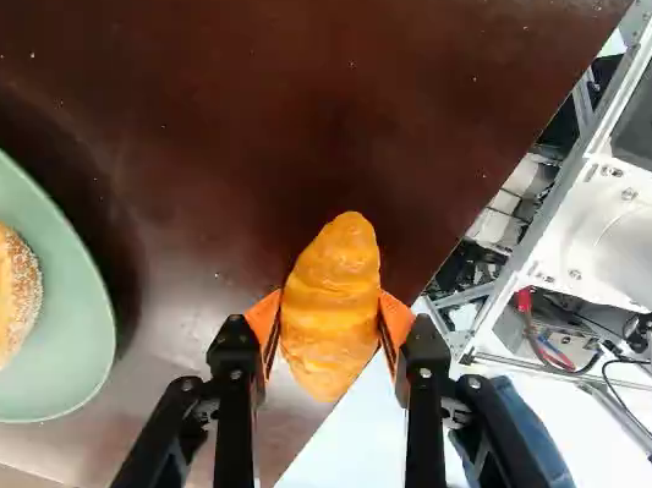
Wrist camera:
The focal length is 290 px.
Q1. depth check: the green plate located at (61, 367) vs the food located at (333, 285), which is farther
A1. The green plate is further away.

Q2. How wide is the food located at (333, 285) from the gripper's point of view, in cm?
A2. About 6 centimetres.

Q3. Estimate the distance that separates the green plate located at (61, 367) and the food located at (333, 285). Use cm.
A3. Straight line: 22 centimetres.

